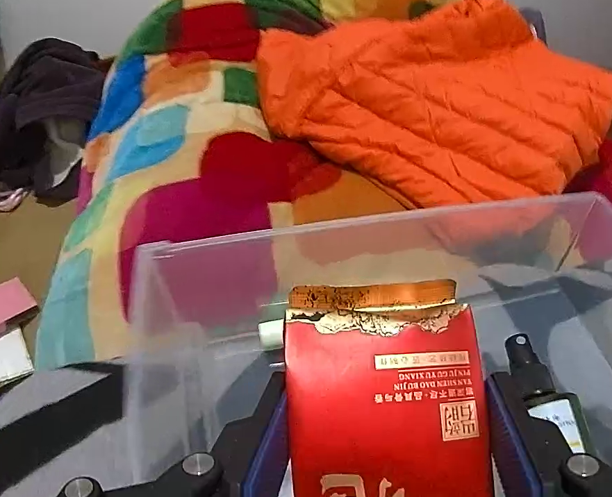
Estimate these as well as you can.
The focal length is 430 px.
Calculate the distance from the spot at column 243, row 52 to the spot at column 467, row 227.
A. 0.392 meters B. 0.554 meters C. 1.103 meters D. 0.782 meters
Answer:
B.
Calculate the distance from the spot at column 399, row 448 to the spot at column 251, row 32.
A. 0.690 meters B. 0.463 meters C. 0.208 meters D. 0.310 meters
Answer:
A.
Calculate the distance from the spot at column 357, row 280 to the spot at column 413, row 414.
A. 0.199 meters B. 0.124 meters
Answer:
B.
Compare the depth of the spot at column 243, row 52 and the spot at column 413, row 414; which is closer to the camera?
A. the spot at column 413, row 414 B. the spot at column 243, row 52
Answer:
A.
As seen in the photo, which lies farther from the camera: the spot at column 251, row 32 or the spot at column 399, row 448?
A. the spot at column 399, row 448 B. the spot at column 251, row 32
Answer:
B.
